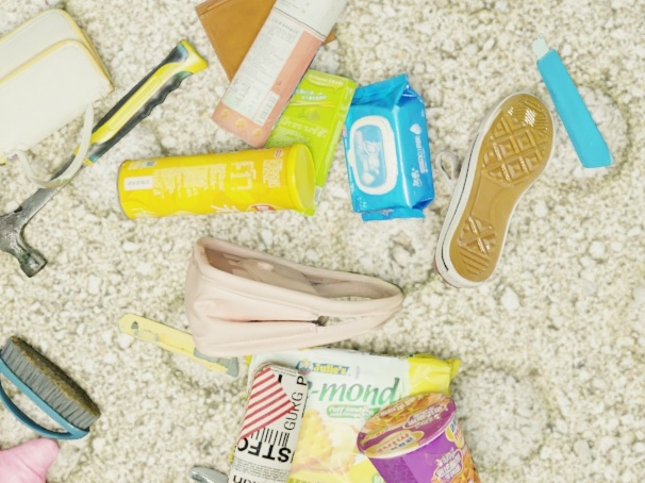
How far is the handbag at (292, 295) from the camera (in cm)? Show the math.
Edge pixels: (189, 260), (396, 311)
Actual span across the line of sight ≈ 22.8 cm
Apparent span = √((396 - 189)² + (311 - 260)²) = 213 px
Focal length ≈ 980 px
Depth = focal length × actual span / apparent span = 980 × 22.8 / 213 = 104.9 cm
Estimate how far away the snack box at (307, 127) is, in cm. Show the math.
Edge pixels: (355, 83), (316, 196)
Actual span across the line of sight ≈ 13.3 cm
Apparent span = √((355 - 316)² + (196 - 83)²) = 120 px
Depth = focal length × actual span / apparent span = 980 × 13.3 / 120 = 108.6 cm
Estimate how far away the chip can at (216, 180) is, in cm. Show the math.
Edge pixels: (117, 182), (314, 179)
Actual span across the line of sight ≈ 21.6 cm
Apparent span = √((314 - 117)² + (182 - 179)²) = 197 px
Depth = focal length × actual span / apparent span = 980 × 21.6 / 197 = 107.5 cm
